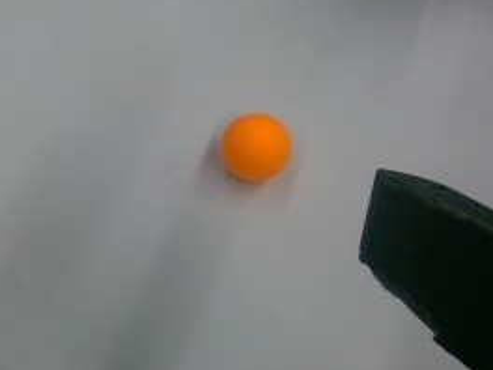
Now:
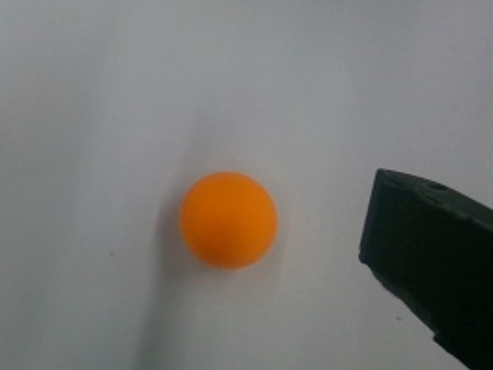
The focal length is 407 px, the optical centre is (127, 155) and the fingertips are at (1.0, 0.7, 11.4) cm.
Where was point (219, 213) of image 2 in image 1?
[250, 137]
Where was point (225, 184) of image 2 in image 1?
[255, 121]
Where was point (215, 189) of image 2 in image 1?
[248, 125]
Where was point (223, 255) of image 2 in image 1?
[249, 172]
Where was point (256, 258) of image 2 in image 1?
[274, 174]
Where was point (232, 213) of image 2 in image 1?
[258, 142]
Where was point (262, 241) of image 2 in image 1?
[279, 162]
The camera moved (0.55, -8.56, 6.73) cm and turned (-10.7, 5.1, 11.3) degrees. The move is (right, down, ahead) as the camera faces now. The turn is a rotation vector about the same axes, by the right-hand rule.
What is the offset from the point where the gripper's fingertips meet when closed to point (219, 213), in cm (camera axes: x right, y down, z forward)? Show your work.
In image 1: (250, 137)
Lens distortion: small
Corrected for the turn = (250, 137) rotated by (10.7, -5.1, -11.3) degrees = (201, 40)
Parallax in y = 40 - 213 = -173 px
Pixels from centre = 40 - 155 = -115 px
Depth = (focal length * move down - pixels from centre * move ahead) / parallax = (407 * (-8.56) - (-115) * 6.73) / (-173) = (-3483.92 - (-773.95)) / (-173) = -2709.97 / (-173) = 15.7 cm
Right of the camera = (x - centre x) * depth / focal length = (219 - 127) * 15.7 / 407 = 3.5 cm
Down from the camera = (y - centre y) * depth / focal length = (213 - 155) * 15.7 / 407 = 2.2 cm
From the fingertips = (right, down, depth) - fingertips = (3.5, 2.2, 15.7) - (1.0, 0.7, 11.4) = (2.5, 1.5, 4.3) cm
Would the fingertips close on that exact spot? no
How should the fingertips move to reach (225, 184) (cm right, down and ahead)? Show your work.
In image 1: (255, 121)
Lens distortion: small
Corrected for the turn = (255, 121) rotated by (10.7, -5.1, -11.3) degrees = (204, 23)
Parallax in y = 23 - 184 = -161 px
Pixels from centre = 23 - 155 = -132 px
Depth = (focal length * move down - pixels from centre * move ahead) / parallax = (407 * (-8.56) - (-132) * 6.73) / (-161) = (-3483.92 - (-888.36)) / (-161) = -2595.56 / (-161) = 16.1 cm
Right of the camera = (x - centre x) * depth / focal length = (225 - 127) * 16.1 / 407 = 3.9 cm
Down from the camera = (y - centre y) * depth / focal length = (184 - 155) * 16.1 / 407 = 1.1 cm
From the fingertips = (right, down, depth) - fingertips = (3.9, 1.1, 16.1) - (1.0, 0.7, 11.4) = (2.9, 0.4, 4.7) cm
Would the fingertips close on that exact spot? no
